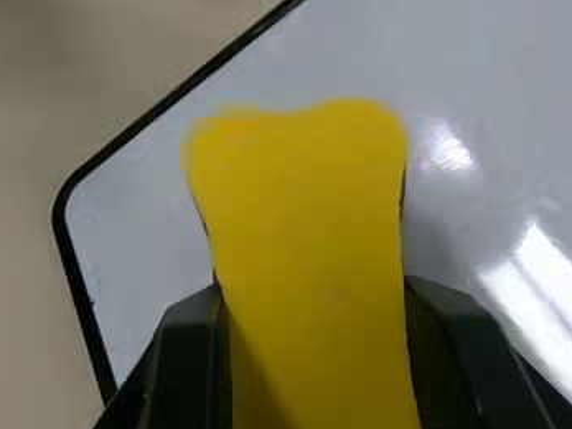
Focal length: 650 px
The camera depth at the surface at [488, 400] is 6.7 cm.
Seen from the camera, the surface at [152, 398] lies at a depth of 6.8 cm.
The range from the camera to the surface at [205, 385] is 7.0 cm.
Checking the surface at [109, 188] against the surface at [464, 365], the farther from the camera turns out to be the surface at [109, 188].
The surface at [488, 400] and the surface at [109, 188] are 11.7 cm apart.
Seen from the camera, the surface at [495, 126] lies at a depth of 12.7 cm.
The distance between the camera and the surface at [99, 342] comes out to 14.4 cm.
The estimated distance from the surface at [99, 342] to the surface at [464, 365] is 9.5 cm.
